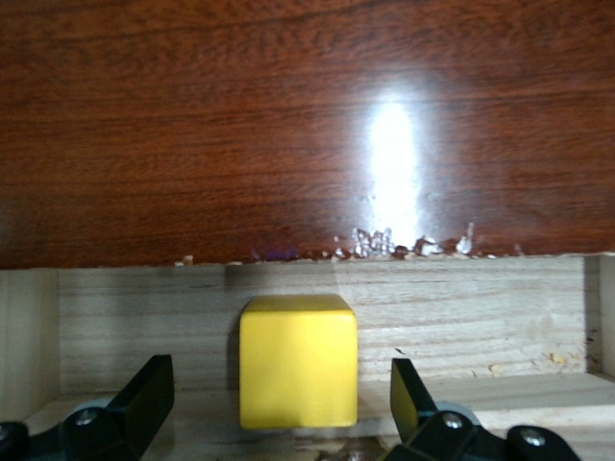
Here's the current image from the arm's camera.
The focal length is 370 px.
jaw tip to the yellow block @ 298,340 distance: 1.5cm.
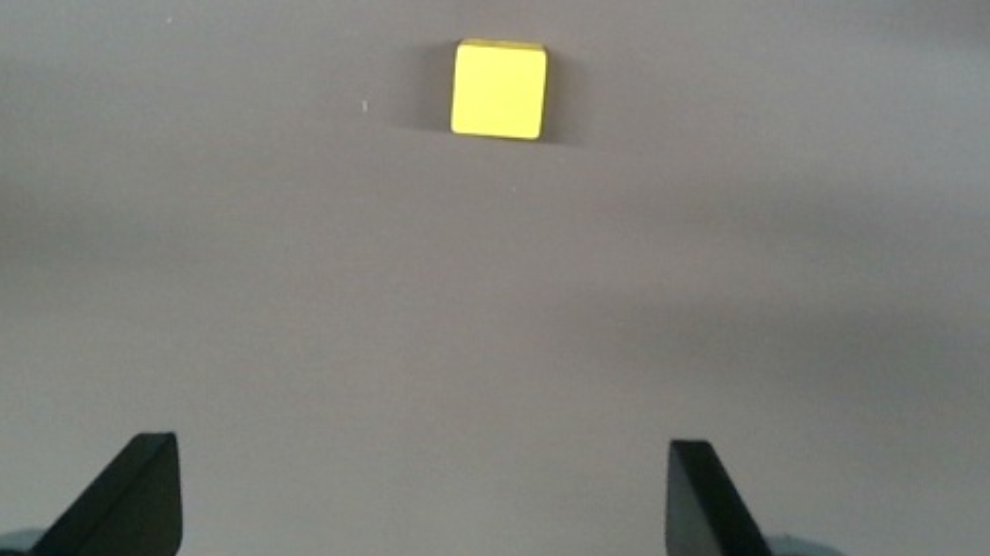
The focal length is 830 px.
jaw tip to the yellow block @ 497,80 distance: 31.3cm.
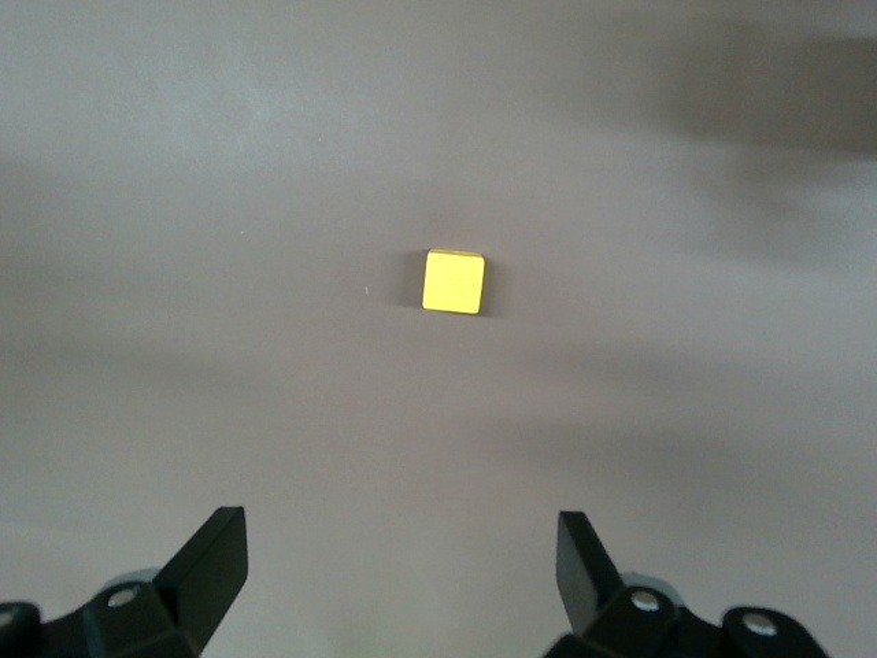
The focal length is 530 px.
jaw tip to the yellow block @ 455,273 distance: 31.5cm.
